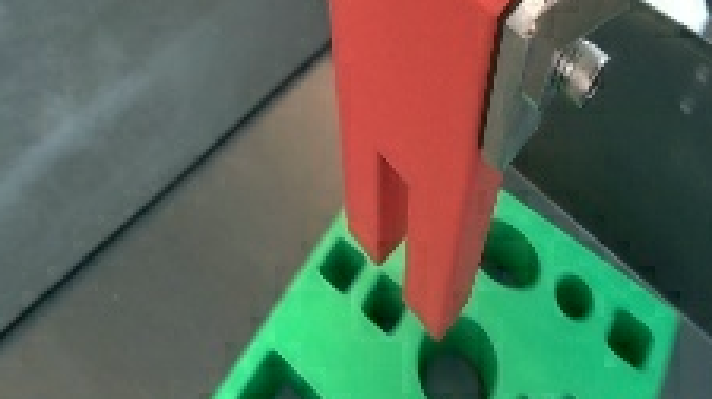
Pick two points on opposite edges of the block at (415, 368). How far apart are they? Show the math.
True span ≈ 28.1 cm
Edges: (235, 368), (666, 368)
Apparent span = 666 − 235 = 431 px
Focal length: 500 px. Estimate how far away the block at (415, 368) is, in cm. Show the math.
Distance = focal length × true span / apparent span = 500 × 28.1 / 431 = 32.6 cm
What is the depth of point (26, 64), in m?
0.40
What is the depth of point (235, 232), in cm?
42.9
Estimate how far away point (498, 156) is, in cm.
12.8
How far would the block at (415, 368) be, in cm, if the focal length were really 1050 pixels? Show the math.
Distance = focal length × true span / apparent span = 1050 × 28.1 / 431 = 68.5 cm
